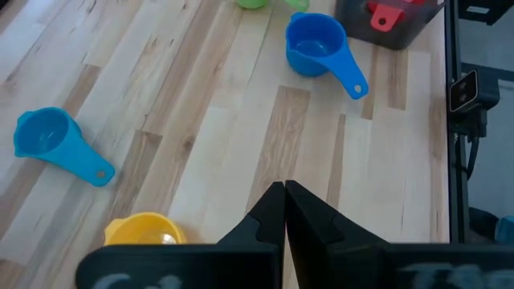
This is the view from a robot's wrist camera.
Is the pixel column number of the yellow cup at pixel x=147, y=228 lower than that of the image's centre column?
Answer:
yes
If a robot sorting these two by position mixed up its rule and ordered them left-to-right instead of right-to-left, which comes first, the yellow cup at pixel x=147, y=228 or the blue cup at pixel x=49, y=140?
Answer:
the blue cup
If a grasp were aimed at the exact centre of this view, on which side of the blue cup at pixel x=49, y=140 would the gripper close, right or left?
Answer:
right
With pixel rows counted downward from the top edge, which has the smaller row number, the blue cup at pixel x=49, y=140 or the yellow cup at pixel x=147, y=228?
Answer:
the blue cup
